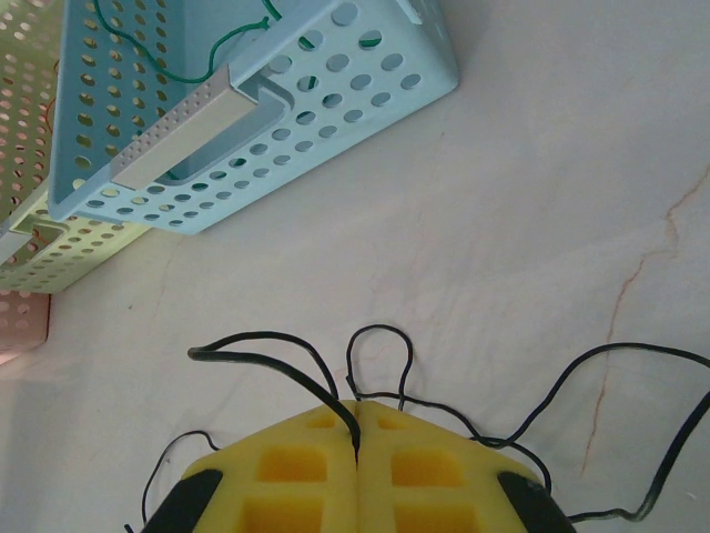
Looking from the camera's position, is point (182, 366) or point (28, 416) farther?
point (28, 416)

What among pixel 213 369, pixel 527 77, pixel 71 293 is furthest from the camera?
pixel 71 293

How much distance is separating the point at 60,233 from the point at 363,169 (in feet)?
0.750

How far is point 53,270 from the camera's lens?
1.126ft

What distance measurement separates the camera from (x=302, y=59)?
0.489 ft

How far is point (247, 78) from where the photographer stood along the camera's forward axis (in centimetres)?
14.9

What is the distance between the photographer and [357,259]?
0.675ft

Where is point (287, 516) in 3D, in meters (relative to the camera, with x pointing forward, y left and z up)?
(0.060, 0.009, -0.035)

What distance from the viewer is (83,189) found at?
7.96 inches

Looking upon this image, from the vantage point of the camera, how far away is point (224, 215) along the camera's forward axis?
262 mm

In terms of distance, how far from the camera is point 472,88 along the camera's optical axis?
186mm

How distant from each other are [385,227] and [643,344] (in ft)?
0.356

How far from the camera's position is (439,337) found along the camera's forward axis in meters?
0.174

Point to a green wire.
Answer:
(210, 72)

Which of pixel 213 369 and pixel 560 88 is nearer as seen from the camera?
pixel 560 88

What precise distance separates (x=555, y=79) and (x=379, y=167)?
81mm

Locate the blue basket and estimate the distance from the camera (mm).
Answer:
[333, 89], 171 mm

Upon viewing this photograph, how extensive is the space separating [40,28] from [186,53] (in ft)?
0.763

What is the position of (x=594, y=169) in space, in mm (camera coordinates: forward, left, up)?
(152, -85, 34)
